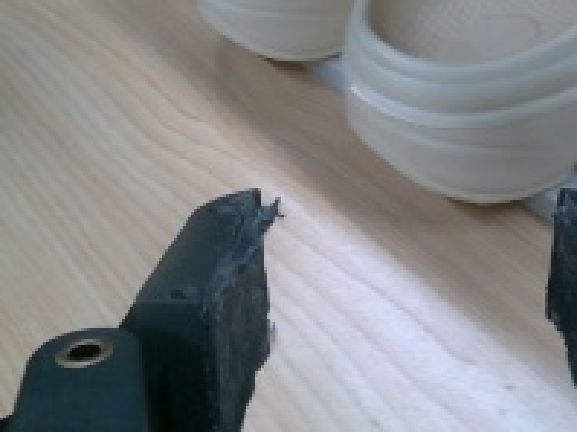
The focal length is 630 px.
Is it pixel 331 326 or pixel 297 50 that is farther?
pixel 297 50

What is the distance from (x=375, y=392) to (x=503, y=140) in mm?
85

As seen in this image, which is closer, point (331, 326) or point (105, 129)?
point (331, 326)

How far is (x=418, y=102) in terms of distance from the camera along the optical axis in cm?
17.9

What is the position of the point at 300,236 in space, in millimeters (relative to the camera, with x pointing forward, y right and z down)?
(231, 5, 7)

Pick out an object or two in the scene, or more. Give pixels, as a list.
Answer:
- ribbed cream clogs [555,33]

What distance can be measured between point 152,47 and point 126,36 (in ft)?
0.065

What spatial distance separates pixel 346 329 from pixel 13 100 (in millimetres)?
208

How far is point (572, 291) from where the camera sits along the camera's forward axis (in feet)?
0.296

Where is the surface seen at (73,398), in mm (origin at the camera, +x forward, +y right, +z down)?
(64, -20, 18)

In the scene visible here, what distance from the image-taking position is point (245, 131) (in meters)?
0.270

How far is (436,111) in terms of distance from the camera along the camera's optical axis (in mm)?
178

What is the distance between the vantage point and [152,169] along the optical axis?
26.9cm

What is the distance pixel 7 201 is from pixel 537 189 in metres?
0.212

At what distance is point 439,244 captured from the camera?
216 millimetres

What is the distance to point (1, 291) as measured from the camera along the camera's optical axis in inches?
9.75

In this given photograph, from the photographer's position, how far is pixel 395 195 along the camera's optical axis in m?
0.233

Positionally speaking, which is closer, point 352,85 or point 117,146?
point 352,85
